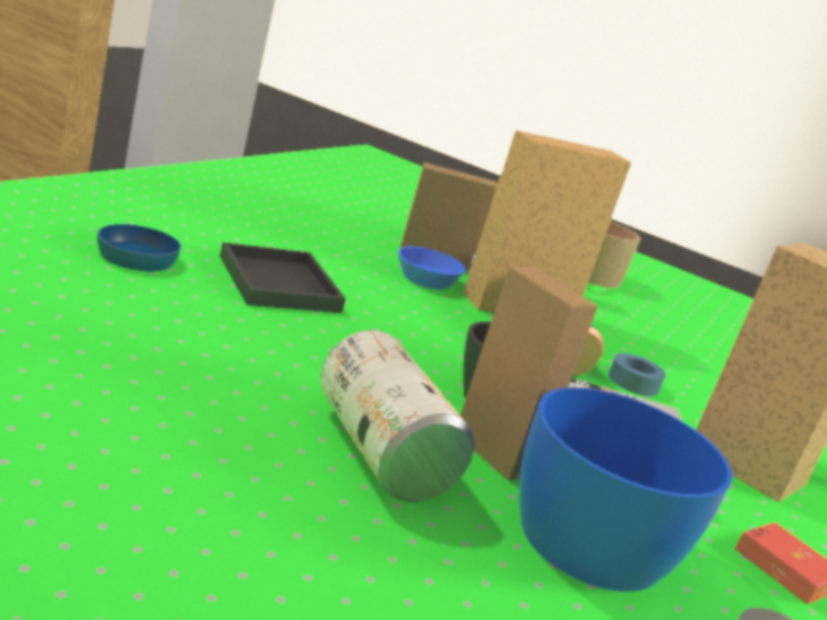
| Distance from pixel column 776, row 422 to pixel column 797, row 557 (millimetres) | 131 mm |
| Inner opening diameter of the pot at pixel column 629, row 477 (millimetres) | 119 mm |
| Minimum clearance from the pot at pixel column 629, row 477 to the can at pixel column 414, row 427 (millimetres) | 32 mm |
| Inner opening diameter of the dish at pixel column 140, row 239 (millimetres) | 69 mm |
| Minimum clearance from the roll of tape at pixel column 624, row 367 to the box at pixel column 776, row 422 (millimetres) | 70 mm |
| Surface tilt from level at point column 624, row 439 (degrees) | 85 deg |
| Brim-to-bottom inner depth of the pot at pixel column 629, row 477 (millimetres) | 78 mm |
